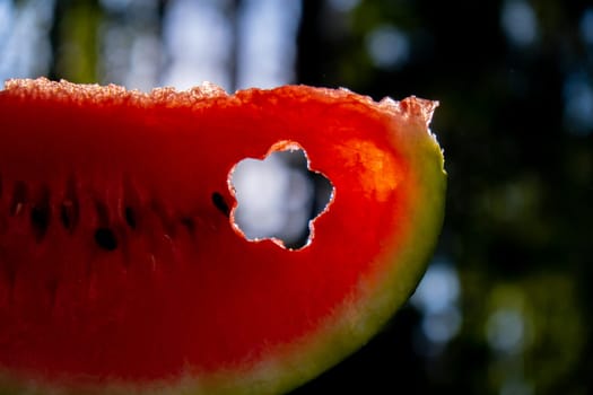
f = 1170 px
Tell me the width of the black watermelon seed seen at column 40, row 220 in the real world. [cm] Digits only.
0.5
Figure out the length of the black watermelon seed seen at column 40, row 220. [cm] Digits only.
1.0
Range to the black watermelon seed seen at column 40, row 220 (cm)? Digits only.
33.3
